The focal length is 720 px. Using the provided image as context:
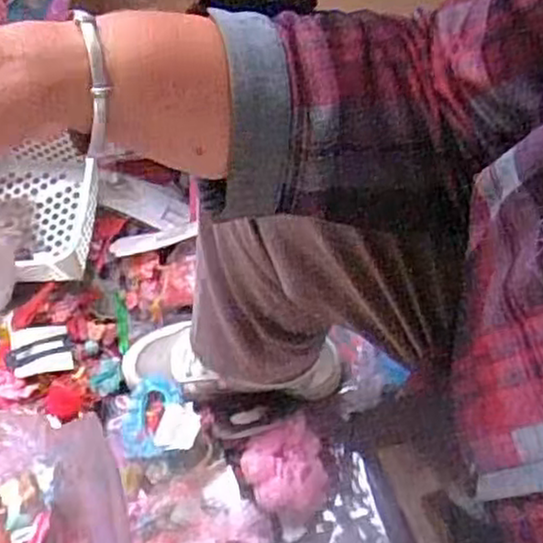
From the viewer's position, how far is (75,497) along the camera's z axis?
0.306 m

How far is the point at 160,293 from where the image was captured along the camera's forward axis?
0.859 meters

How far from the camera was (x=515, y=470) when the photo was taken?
28.5 cm

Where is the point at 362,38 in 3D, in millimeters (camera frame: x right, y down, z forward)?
(44, -113, 342)

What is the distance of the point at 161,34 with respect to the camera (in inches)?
12.22

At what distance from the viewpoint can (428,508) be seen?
785 millimetres

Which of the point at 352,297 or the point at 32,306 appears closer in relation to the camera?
the point at 352,297

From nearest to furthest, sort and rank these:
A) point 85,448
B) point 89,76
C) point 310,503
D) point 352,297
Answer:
point 89,76
point 85,448
point 352,297
point 310,503

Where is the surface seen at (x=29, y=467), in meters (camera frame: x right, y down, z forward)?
(-0.101, 0.082, 0.306)

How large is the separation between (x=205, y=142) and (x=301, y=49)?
0.062 metres

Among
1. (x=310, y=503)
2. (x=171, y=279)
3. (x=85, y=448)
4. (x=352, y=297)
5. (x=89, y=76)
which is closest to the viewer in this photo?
(x=89, y=76)

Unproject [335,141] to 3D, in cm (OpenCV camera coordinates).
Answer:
(3.0, -6.2, 34.1)

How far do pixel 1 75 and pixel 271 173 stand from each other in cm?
13.3

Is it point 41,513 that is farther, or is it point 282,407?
point 282,407

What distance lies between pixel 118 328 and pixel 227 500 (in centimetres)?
25.2

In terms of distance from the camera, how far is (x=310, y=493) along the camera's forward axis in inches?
30.25

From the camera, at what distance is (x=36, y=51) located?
275 mm

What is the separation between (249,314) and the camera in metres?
0.588

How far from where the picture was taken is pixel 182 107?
0.311 m

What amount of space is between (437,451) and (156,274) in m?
0.380

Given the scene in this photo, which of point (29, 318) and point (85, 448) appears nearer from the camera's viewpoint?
point (85, 448)

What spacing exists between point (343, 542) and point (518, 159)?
1.970 feet

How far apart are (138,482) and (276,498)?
14.4 cm
